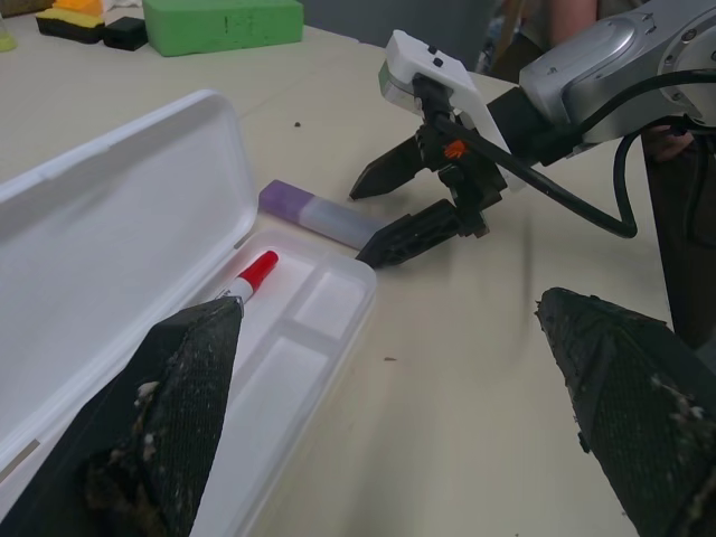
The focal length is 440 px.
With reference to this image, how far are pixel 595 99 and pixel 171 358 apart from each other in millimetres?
255

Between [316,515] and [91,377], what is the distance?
11.7cm

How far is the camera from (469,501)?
7.80 inches

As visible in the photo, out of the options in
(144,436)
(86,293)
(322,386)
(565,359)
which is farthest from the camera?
(322,386)

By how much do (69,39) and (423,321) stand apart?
1.920ft

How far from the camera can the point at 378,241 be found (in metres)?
0.29

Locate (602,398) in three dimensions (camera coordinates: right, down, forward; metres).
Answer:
(0.042, 0.022, 0.077)

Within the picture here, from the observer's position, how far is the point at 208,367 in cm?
8.0

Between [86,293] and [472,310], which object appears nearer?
[86,293]

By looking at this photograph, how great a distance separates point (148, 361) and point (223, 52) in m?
0.61

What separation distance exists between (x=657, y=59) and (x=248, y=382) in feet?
0.86

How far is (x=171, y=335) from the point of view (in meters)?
0.07

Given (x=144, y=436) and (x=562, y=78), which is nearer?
(x=144, y=436)

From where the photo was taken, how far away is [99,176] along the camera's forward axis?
18.3cm

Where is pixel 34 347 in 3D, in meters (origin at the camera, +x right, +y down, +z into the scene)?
(-0.128, 0.029, 0.170)

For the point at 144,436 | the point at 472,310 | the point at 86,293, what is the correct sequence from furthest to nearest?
the point at 472,310 → the point at 86,293 → the point at 144,436

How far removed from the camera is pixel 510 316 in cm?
28.2

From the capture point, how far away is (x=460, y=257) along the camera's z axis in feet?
1.04

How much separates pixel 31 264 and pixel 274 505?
136 millimetres

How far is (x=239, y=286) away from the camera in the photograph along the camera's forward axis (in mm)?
259

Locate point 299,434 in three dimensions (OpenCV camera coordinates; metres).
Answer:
(-0.030, 0.076, 0.210)

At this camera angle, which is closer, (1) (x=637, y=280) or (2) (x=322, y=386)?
(2) (x=322, y=386)

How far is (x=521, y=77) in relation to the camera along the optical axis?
25.6cm
